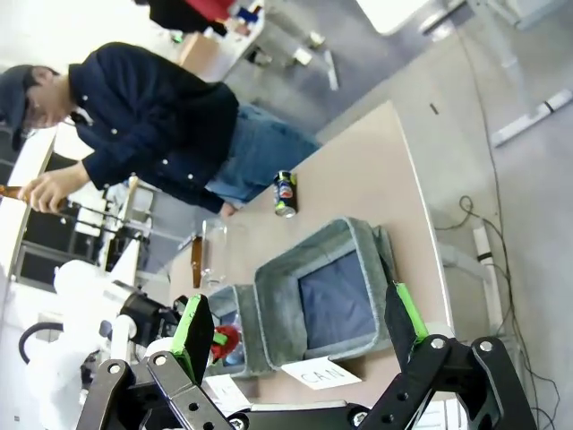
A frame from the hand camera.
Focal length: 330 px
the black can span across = 54 mm
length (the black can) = 119 mm
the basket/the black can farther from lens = the black can
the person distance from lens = 723 mm
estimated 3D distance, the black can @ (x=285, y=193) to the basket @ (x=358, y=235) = 334 mm
